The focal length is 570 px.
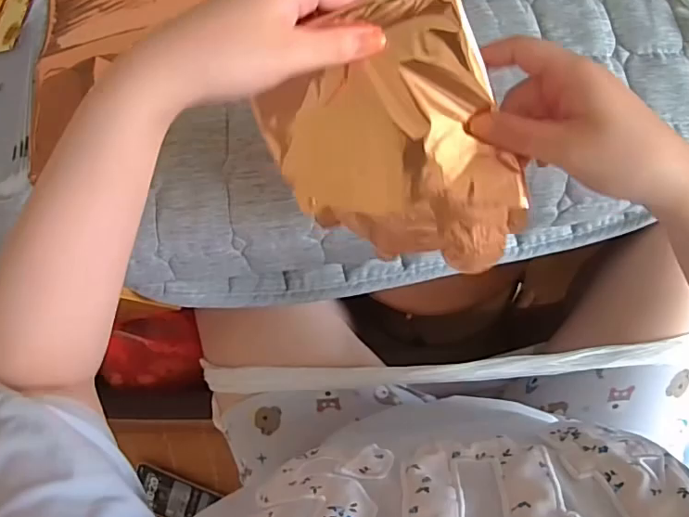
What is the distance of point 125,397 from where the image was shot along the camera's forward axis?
2.543ft

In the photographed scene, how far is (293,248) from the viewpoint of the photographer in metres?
0.453

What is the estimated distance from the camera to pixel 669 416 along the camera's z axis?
51.5 centimetres

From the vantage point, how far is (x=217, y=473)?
0.732m

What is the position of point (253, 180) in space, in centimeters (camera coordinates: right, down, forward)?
(-7.1, -6.0, 43.6)

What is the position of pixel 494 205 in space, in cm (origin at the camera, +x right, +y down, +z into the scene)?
(8.8, -3.0, 32.6)

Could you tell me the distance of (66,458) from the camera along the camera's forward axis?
0.271 m

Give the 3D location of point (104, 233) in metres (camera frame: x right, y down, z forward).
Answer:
(-0.134, -0.012, 0.299)

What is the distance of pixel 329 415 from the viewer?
1.913 ft

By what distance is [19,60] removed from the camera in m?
0.496

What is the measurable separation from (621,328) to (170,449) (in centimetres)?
59.7

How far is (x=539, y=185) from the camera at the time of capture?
1.328 feet

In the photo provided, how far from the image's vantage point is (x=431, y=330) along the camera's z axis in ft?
3.550

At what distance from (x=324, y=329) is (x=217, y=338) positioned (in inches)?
4.75
